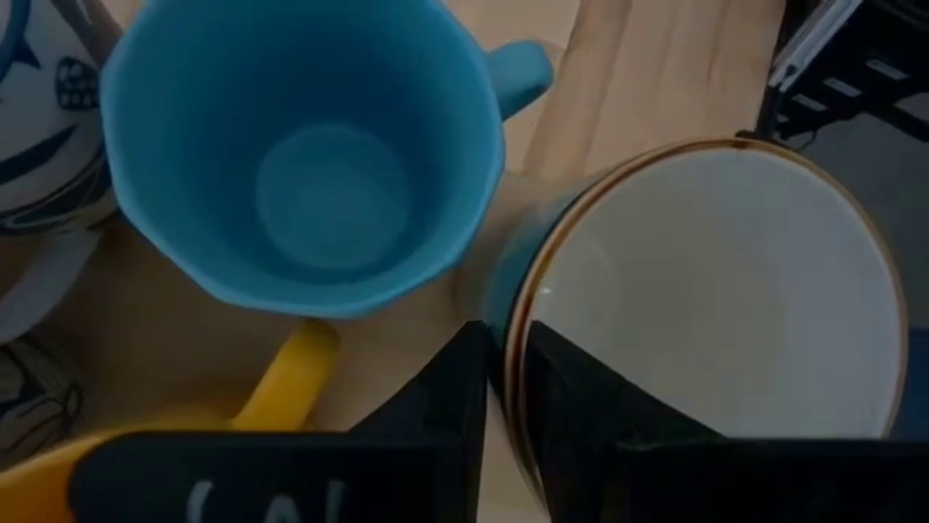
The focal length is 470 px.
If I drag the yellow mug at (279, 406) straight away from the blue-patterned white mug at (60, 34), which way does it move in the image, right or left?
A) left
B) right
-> B
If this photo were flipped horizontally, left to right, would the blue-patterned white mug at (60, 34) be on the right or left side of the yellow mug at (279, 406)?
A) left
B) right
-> B
